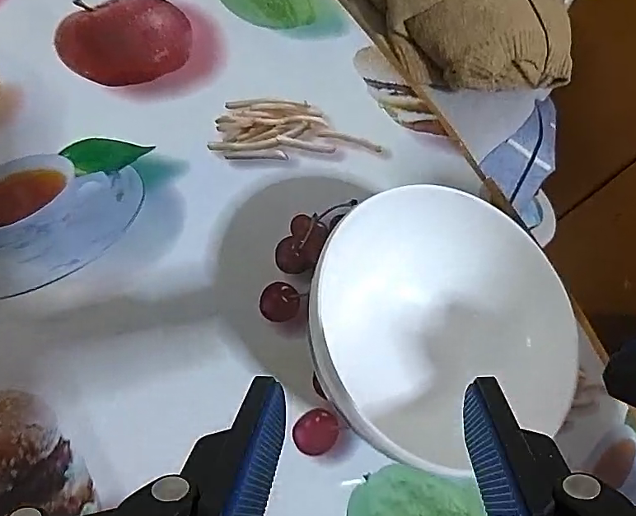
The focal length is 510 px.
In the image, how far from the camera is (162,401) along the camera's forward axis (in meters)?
0.188

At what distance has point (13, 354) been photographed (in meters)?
0.175

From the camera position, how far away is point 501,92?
1.918ft

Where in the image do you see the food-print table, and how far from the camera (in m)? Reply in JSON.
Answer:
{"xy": [44, 288], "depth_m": 0.191}

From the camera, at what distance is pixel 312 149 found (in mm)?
266

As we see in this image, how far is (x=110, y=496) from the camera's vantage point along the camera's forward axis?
0.540ft

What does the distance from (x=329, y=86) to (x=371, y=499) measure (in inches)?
8.89

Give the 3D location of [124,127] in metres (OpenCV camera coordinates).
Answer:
(-0.098, -0.065, 0.236)

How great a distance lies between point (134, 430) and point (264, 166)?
0.141m

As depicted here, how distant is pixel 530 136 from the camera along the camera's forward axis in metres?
0.636

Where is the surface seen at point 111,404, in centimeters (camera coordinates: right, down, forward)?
(-8.2, 5.6, 18.1)

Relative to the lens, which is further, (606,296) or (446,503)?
(606,296)

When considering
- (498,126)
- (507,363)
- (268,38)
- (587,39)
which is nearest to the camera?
(507,363)

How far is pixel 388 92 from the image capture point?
0.993ft

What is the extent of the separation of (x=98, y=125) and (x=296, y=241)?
11.7 cm

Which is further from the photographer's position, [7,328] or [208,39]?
[208,39]

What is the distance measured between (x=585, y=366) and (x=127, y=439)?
243 mm

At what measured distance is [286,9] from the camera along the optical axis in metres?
0.314
